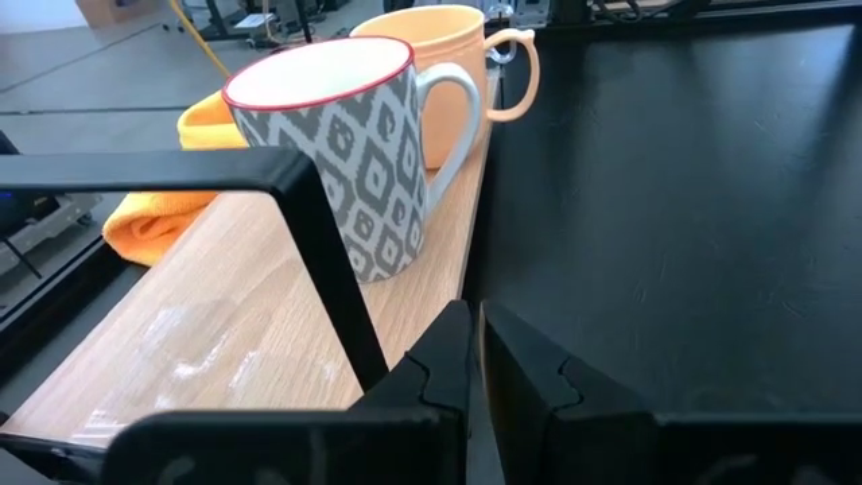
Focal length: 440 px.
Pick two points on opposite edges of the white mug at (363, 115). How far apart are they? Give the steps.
Actual size ≈ 10.0 cm
Edge pixels: (306, 44), (436, 206)
Apparent size = √((436 - 306)² + (206 - 44)²) = 208 px
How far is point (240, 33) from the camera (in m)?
3.384
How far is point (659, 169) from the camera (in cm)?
32.2
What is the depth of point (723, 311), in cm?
22.6
